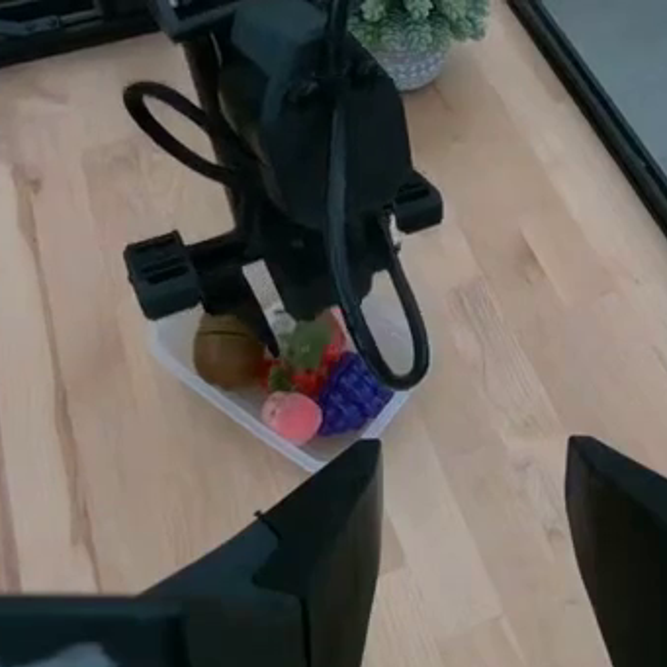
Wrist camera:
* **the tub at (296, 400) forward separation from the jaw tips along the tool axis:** 28.0 cm
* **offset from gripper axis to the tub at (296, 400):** Left by 8.6 cm, down by 11.6 cm
